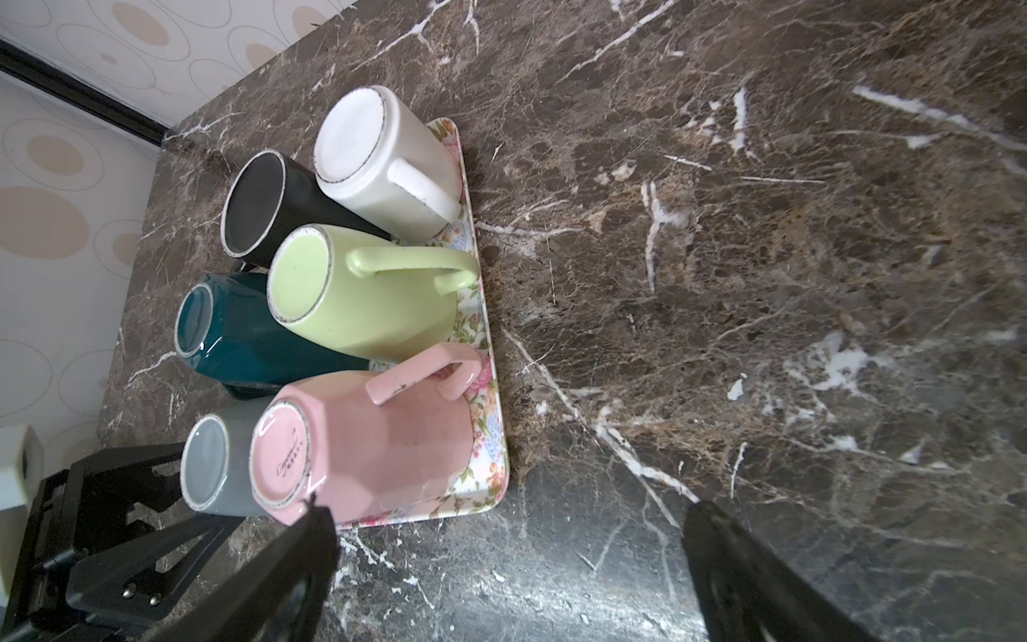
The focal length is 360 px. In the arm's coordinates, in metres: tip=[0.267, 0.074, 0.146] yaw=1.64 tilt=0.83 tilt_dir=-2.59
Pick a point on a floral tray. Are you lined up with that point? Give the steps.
Floral tray: pixel (476, 491)
Spot straight below the gripper: (616, 465)
Offset right in the picture: about -0.093 m
Offset up in the picture: about -0.021 m
Picture right, in the arm's axes = (cos(yaw), sin(yaw)) = (cos(1.64), sin(1.64)) = (-0.069, 0.998)
Picture up, in the arm's axes = (-sin(yaw), cos(yaw)) = (-0.998, -0.069)
Move = offset right * picture right + offset up * picture up = -0.093 * (-0.069, 0.998) + (-0.021) * (-0.998, -0.069) = (0.027, -0.091) m
Target = tip + move = (0.267, 0.074) + (0.027, -0.091) = (0.294, -0.017) m
Distance to move = sqrt(0.027^2 + (-0.091)^2) = 0.095 m
Lined up (within 0.02 m)? 0.095 >= 0.02, so no
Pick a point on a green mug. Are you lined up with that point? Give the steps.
Green mug: pixel (365, 295)
Spot straight below the gripper: (616, 465)
Offset right in the picture: about -0.121 m
Offset up in the picture: about 0.089 m
Picture right, in the arm's axes = (cos(yaw), sin(yaw)) = (cos(1.64), sin(1.64)) = (-0.069, 0.998)
Picture up, in the arm's axes = (-sin(yaw), cos(yaw)) = (-0.998, -0.069)
Move = offset right * picture right + offset up * picture up = -0.121 * (-0.069, 0.998) + 0.089 * (-0.998, -0.069) = (-0.080, -0.127) m
Target = tip + move = (0.267, 0.074) + (-0.080, -0.127) = (0.187, -0.053) m
Distance to move = sqrt((-0.080)^2 + (-0.127)^2) = 0.150 m
Lined up (within 0.02 m)? 0.150 >= 0.02, so no
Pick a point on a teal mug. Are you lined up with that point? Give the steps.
Teal mug: pixel (233, 344)
Spot straight below the gripper: (616, 465)
Offset right in the picture: about -0.213 m
Offset up in the picture: about 0.064 m
Picture right, in the arm's axes = (cos(yaw), sin(yaw)) = (cos(1.64), sin(1.64)) = (-0.069, 0.998)
Picture up, in the arm's axes = (-sin(yaw), cos(yaw)) = (-0.998, -0.069)
Move = offset right * picture right + offset up * picture up = -0.213 * (-0.069, 0.998) + 0.064 * (-0.998, -0.069) = (-0.049, -0.217) m
Target = tip + move = (0.267, 0.074) + (-0.049, -0.217) = (0.218, -0.143) m
Distance to move = sqrt((-0.049)^2 + (-0.217)^2) = 0.222 m
Lined up (within 0.02 m)? 0.222 >= 0.02, so no
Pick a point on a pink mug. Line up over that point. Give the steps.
Pink mug: pixel (358, 444)
Spot straight below the gripper: (616, 465)
Offset right in the picture: about -0.104 m
Offset up in the picture: about 0.011 m
Picture right, in the arm's axes = (cos(yaw), sin(yaw)) = (cos(1.64), sin(1.64)) = (-0.069, 0.998)
Picture up, in the arm's axes = (-sin(yaw), cos(yaw)) = (-0.998, -0.069)
Move = offset right * picture right + offset up * picture up = -0.104 * (-0.069, 0.998) + 0.011 * (-0.998, -0.069) = (-0.004, -0.105) m
Target = tip + move = (0.267, 0.074) + (-0.004, -0.105) = (0.263, -0.031) m
Distance to move = sqrt((-0.004)^2 + (-0.105)^2) = 0.105 m
Lined up before moving (within 0.02 m)? 0.105 >= 0.02, so no
